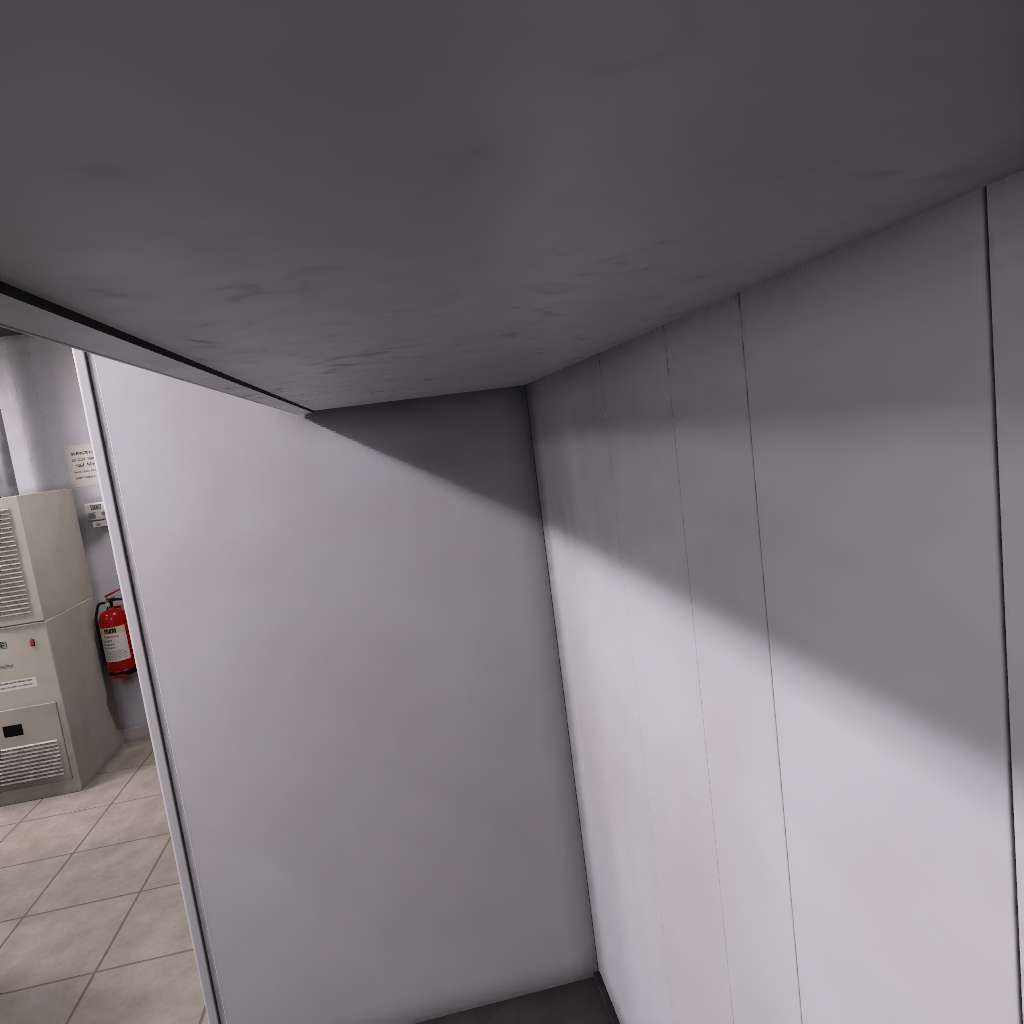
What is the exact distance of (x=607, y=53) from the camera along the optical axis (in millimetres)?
107

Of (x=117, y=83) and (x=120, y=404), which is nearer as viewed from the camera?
(x=117, y=83)

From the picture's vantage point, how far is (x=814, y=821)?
1.228 feet

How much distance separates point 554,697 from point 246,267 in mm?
887

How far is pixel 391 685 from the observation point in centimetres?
96.3

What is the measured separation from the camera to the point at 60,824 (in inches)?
129.03

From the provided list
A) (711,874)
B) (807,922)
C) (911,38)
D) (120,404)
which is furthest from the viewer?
(120,404)

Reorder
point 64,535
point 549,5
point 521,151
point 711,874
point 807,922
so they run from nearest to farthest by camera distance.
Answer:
point 549,5, point 521,151, point 807,922, point 711,874, point 64,535

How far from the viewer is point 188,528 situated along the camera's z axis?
89.7 cm

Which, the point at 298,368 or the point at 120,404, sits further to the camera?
the point at 120,404

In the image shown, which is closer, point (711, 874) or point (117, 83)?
point (117, 83)

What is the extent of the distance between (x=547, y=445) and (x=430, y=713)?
41.4cm

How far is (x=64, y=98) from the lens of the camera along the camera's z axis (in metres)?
0.099

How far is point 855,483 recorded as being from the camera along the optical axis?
0.982ft

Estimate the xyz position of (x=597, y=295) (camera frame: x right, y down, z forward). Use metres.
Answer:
(0.040, -0.100, 0.320)

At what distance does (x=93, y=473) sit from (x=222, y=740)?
12.199 ft

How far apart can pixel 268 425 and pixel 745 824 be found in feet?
2.368

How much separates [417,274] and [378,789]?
892mm

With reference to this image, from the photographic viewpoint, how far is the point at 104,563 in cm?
406.2

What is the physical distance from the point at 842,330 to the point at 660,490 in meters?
0.240

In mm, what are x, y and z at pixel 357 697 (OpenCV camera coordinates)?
(-214, 257, 957)

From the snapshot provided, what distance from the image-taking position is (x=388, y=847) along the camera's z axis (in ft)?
3.233

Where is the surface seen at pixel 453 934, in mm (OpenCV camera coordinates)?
(-86, 620, 1015)
